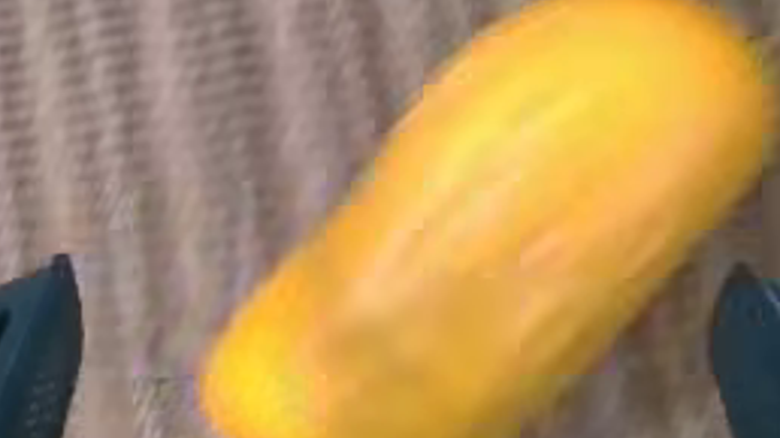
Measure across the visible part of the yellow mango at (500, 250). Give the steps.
True span ~ 5.4 cm
Opposite edges: (384, 147), (606, 344)
Span in pixels = sqrt((606 - 384)**2 + (344 - 147)**2) = 297 px
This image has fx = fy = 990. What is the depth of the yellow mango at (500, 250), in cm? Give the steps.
Depth = focal length * true span / span in pixels = 990 * 5.4 / 297 = 18.0 cm
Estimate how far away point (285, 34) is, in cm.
24.1
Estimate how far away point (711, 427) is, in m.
0.208
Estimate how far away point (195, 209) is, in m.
0.235
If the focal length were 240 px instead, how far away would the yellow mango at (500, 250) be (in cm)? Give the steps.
Depth = focal length * true span / span in pixels = 240 * 5.4 / 297 = 4.4 cm
